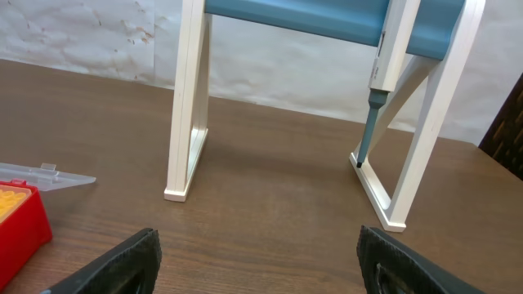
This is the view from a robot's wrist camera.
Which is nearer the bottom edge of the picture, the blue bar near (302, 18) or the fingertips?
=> The fingertips.
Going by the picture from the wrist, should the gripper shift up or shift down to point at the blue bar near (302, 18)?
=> Up.
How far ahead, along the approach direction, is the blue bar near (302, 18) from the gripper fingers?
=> 237 millimeters.
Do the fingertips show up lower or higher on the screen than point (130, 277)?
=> Higher.
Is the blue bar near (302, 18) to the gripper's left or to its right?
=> Right.
